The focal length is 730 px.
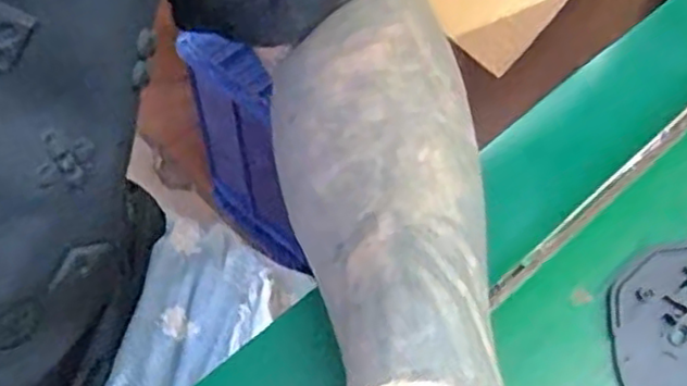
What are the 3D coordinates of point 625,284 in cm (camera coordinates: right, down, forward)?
(12.0, 4.0, 30.6)

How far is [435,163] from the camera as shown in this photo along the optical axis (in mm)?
265

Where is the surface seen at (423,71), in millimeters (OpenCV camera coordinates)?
(31, -45, 291)

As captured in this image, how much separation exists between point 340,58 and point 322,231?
0.072 meters

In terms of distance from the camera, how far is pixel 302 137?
28.7 cm

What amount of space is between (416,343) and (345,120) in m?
0.098

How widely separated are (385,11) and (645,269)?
0.155m

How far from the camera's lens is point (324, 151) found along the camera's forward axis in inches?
10.84

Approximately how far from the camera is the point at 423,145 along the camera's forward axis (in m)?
0.268

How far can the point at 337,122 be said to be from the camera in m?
0.280

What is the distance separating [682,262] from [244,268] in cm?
26.4

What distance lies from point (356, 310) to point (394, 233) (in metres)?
0.030

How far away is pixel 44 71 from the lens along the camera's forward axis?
0.799 feet

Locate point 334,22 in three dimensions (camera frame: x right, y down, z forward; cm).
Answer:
(-0.3, -6.7, 30.6)

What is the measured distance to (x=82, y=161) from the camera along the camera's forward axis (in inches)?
10.61

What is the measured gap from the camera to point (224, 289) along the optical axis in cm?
45.8

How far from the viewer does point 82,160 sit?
26.9cm
